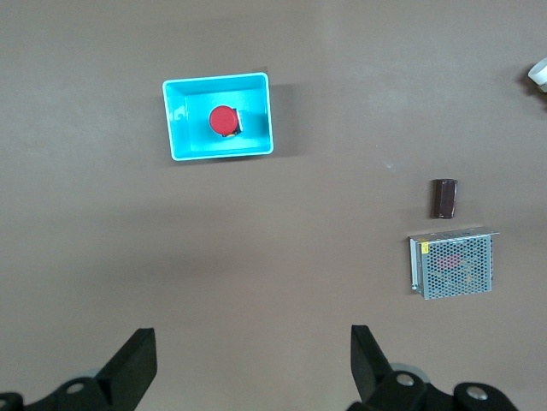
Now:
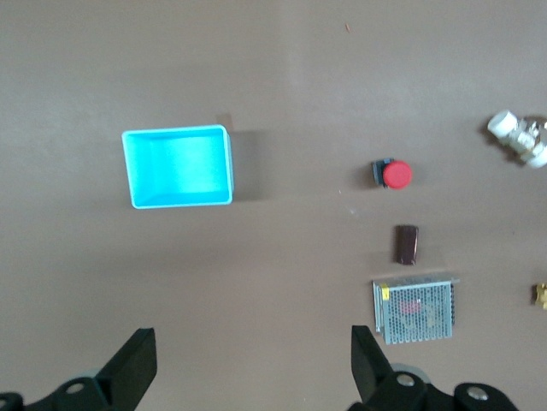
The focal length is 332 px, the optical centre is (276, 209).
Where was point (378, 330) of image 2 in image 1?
[414, 288]
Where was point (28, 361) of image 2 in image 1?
[61, 326]
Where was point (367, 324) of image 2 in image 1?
[403, 282]
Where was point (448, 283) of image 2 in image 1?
[488, 237]
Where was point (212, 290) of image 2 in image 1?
[247, 250]
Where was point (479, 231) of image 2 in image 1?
[518, 184]
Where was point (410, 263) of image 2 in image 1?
[449, 217]
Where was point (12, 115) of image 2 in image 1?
[47, 71]
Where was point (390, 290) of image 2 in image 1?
[429, 244]
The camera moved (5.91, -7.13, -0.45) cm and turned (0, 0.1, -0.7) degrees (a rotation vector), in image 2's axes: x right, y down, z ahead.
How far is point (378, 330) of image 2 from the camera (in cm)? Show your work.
In image 1: (414, 288)
Lens distortion: small
Without the rotation = (414, 288) rotated by (0, -0.1, 0.7) degrees = (412, 290)
Disparity in y = 290 − 330 = -40 px
Pixels from centre = 290 − 209 = 81 px
Depth = (focal length × move down − pixels from centre × move ahead) ÷ disparity = (332 × (-7.13) − 81 × (-0.45)) ÷ (-40) = (-2367.16 − (-36.45)) ÷ (-40) = -2330.71 ÷ (-40) = 58.3 cm
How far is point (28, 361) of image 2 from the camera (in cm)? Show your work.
In image 1: (61, 326)
Lens distortion: small
Without the rotation = (61, 326) rotated by (0, -0.1, 0.7) degrees = (59, 323)
Disparity in y = 323 − 361 = -38 px
Pixels from centre = 323 − 209 = 114 px
Depth = (focal length × move down − pixels from centre × move ahead) ÷ disparity = (332 × (-7.13) − 114 × (-0.45)) ÷ (-38) = (-2367.16 − (-51.3)) ÷ (-38) = -2315.86 ÷ (-38) = 60.9 cm
